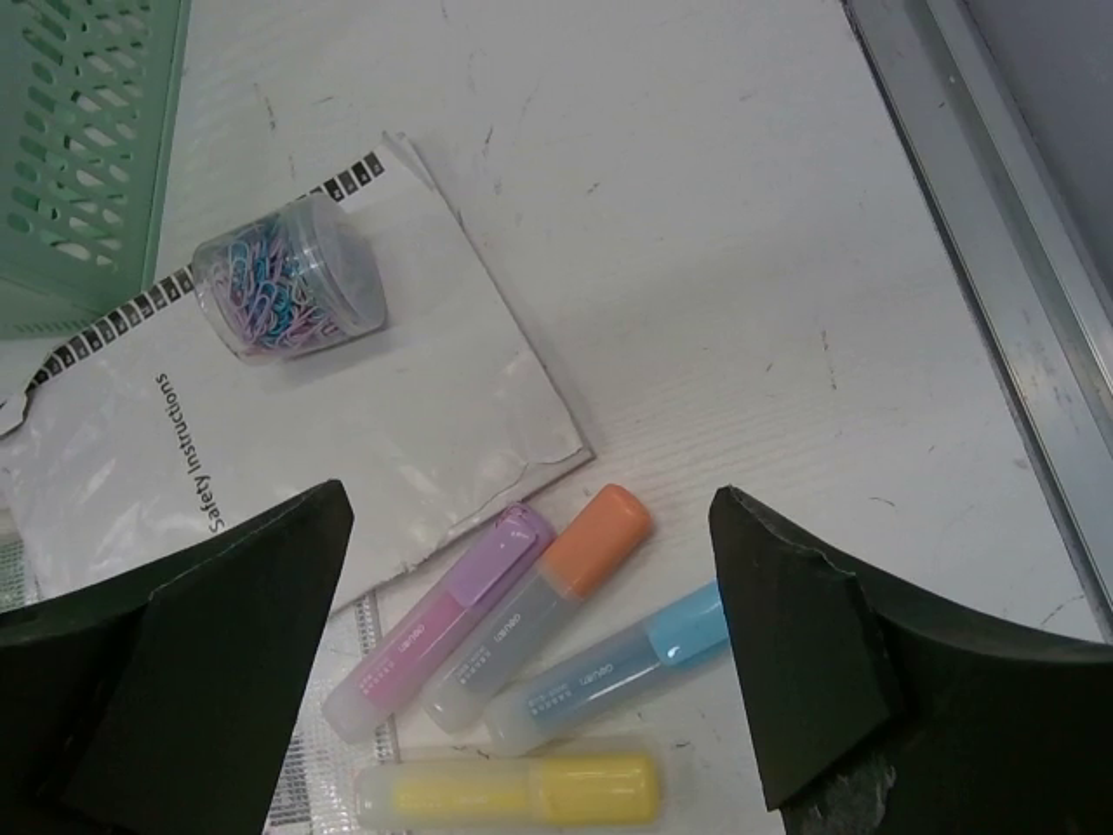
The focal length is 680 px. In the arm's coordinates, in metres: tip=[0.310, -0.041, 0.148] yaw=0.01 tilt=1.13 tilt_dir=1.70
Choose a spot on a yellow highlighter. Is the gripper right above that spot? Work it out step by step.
Yellow highlighter: pixel (613, 790)
Spot straight below the gripper: (618, 538)
Offset right in the picture ≈ -0.003 m
Offset up in the picture ≈ -0.088 m
Picture right, in the arm's axes = (cos(yaw), sin(yaw)) = (cos(0.01), sin(0.01)) = (1.000, 0.010)
Picture up, in the arm's axes = (-sin(yaw), cos(yaw)) = (-0.010, 1.000)
Move = offset right * picture right + offset up * picture up = -0.003 * (1.000, 0.010) + (-0.088) * (-0.010, 1.000) = (-0.002, -0.088) m
Goal = tip + move = (0.310, -0.041) + (-0.002, -0.088) = (0.308, -0.129) m
Length of the move = sqrt((-0.002)^2 + (-0.088)^2) = 0.088 m
Lined up (within 0.02 m)? 0.088 >= 0.02, so no
